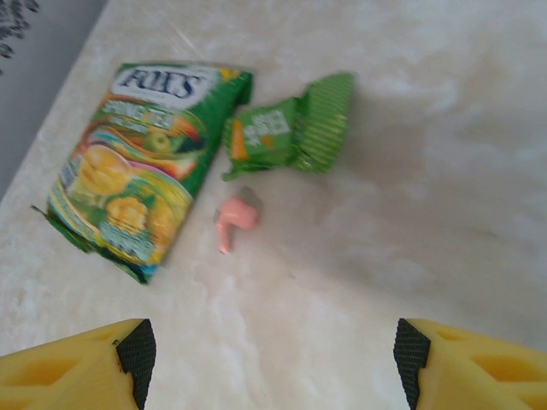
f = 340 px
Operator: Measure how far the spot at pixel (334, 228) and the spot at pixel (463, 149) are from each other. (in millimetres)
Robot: The spot at pixel (334, 228) and the spot at pixel (463, 149) sit about 70 millimeters from each other.
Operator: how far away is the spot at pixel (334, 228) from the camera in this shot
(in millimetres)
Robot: Along the camera's viewing axis, the spot at pixel (334, 228) is 170 millimeters out.
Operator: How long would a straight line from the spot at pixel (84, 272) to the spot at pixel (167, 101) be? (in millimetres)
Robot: The spot at pixel (167, 101) lies at a distance from the spot at pixel (84, 272) of about 137 millimeters.
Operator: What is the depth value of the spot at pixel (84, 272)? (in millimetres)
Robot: The spot at pixel (84, 272) appears at a camera distance of 244 millimeters.
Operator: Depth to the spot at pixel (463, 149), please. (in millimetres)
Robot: The camera sees the spot at pixel (463, 149) at a depth of 154 millimeters.
